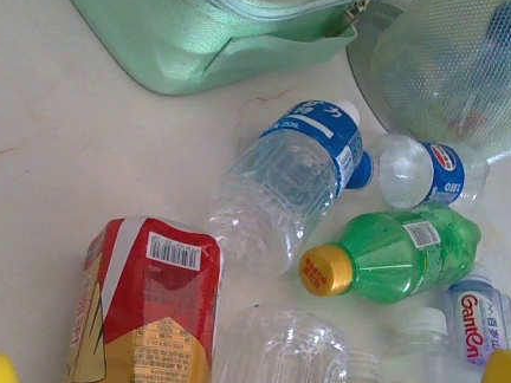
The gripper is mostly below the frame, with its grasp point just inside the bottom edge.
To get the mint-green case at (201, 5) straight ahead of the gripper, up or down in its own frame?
Up.

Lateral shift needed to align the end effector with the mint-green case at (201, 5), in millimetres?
24mm to the left.

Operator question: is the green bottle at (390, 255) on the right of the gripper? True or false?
True.

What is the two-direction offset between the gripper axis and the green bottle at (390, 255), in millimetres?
89mm to the right and 81mm down.

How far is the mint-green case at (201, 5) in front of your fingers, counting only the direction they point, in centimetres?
19.9cm.

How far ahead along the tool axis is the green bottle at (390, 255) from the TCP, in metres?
0.175m.

